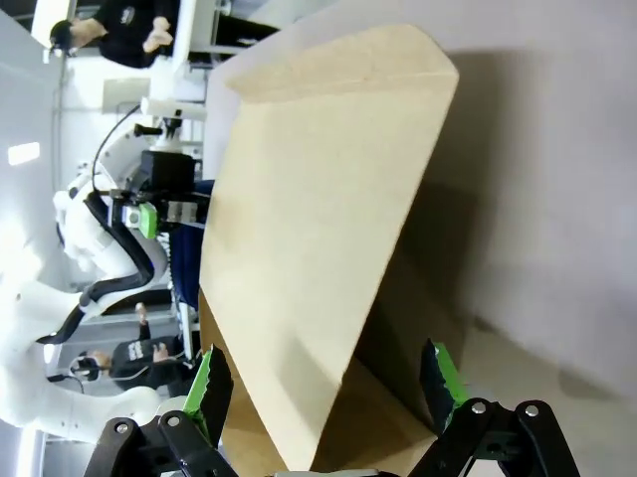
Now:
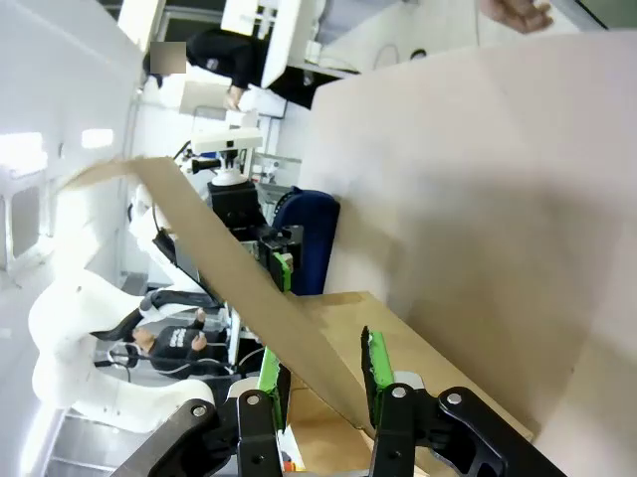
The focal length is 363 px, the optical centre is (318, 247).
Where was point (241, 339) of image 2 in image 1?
[193, 332]
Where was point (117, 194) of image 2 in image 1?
[53, 206]
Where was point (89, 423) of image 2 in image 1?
[70, 444]
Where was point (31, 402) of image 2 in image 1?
[10, 436]
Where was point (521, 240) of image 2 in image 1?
hidden
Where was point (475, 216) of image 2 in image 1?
hidden
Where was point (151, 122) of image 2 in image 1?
[76, 127]
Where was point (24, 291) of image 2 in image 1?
out of view
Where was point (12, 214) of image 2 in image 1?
out of view
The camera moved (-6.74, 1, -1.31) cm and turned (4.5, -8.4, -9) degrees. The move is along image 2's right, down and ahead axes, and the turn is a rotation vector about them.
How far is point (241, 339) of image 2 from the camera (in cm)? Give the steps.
Same point in image 1: (193, 332)
Lens distortion: too large to triangulate
Depth: about 233.2 cm
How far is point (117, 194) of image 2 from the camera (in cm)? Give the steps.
Same point in image 1: (53, 206)
Lens distortion: too large to triangulate
Depth: about 472.8 cm
